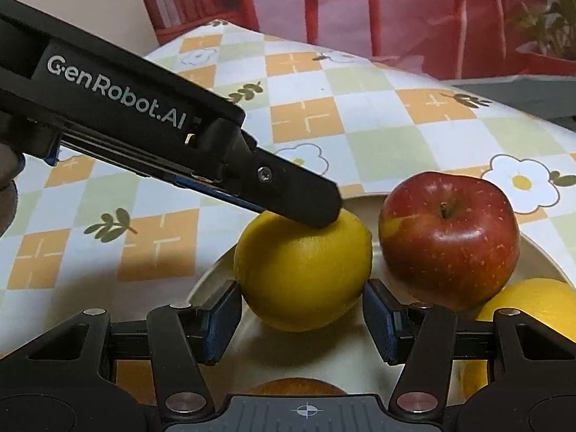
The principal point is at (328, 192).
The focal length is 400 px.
<question>Assuming the axes x right, y down, z forward, what is the location of the red apple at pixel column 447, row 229 in inches relative to the camera?</question>
<answer>[2.2, 0.5, 5.8]</answer>
<question>Where in 3D space is the yellow lemon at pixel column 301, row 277, relative to the camera? Use the camera axes x right, y down, z forward and give the answer in inches.</question>
<answer>[0.0, 1.1, 5.0]</answer>
